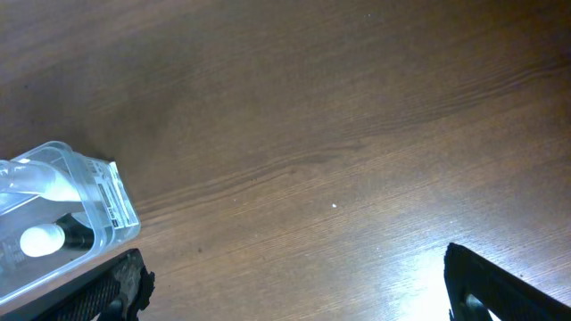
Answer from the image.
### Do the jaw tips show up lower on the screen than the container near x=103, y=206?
Yes.

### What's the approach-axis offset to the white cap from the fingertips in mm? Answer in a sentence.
Projected onto the approach axis, the distance from the fingertips to the white cap comes to 150 mm.

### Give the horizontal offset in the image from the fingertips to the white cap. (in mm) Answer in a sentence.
The sideways correction needed to align the end effector with the white cap is 237 mm to the left.

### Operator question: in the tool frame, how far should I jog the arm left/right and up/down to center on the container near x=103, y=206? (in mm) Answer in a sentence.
The in-plane displacement from the gripper axis to the container near x=103, y=206 amounts to 206 mm to the left and 115 mm down.

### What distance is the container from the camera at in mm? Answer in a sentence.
The estimated depth of the container from the camera is 329 mm.

